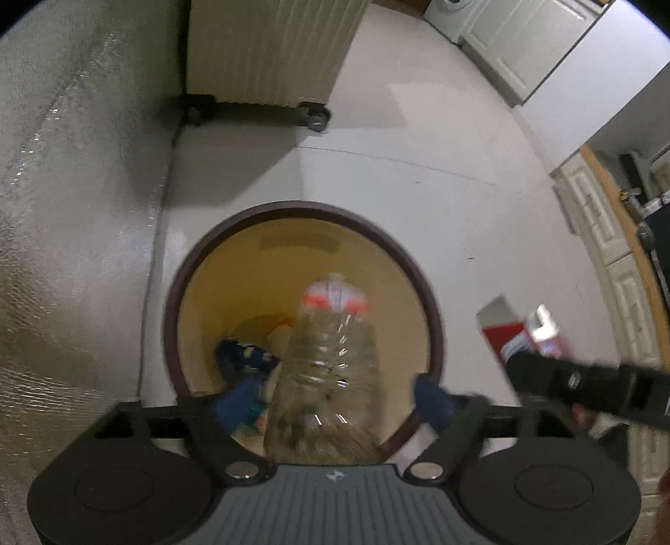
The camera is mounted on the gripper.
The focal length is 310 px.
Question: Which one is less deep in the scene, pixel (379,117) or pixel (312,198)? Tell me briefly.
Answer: Pixel (312,198), by the look of it.

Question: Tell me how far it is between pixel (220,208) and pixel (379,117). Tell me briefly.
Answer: approx 58.5 cm

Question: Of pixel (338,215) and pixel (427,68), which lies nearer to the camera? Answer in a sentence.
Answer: Pixel (338,215) is in front.

